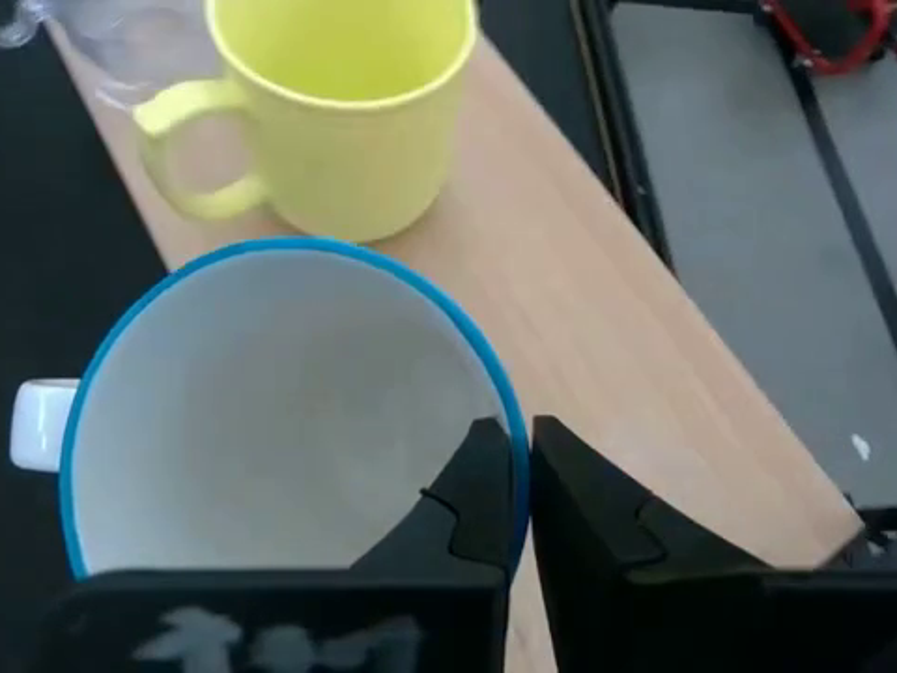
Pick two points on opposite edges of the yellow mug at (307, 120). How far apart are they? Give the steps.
Physical span ≈ 10.3 cm
Edges: (135, 120), (455, 120)
Span in the image = 455 − 135 = 320 px
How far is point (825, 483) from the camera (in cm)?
25.8
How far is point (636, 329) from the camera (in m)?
0.272
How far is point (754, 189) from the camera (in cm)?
163.8
